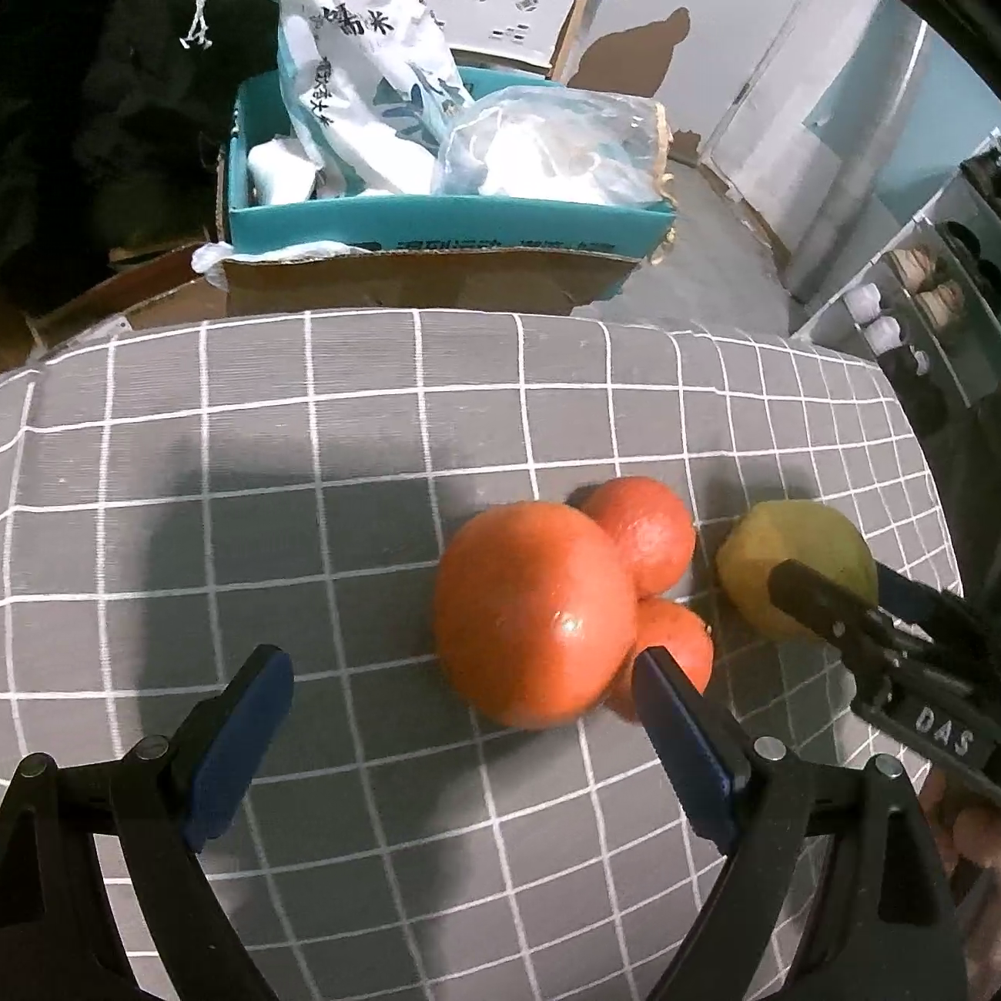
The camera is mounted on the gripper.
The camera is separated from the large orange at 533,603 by 11 cm.
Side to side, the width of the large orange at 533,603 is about 5 cm.
